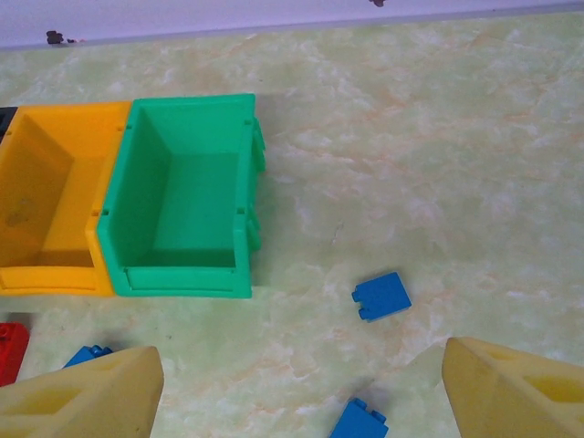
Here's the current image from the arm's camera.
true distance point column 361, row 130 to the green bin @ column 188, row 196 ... 204 mm
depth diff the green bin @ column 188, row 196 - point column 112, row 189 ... 80 mm
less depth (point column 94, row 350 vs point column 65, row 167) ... point column 94, row 350
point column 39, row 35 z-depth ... 533 mm
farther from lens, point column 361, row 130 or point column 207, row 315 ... point column 361, row 130
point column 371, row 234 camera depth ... 345 mm
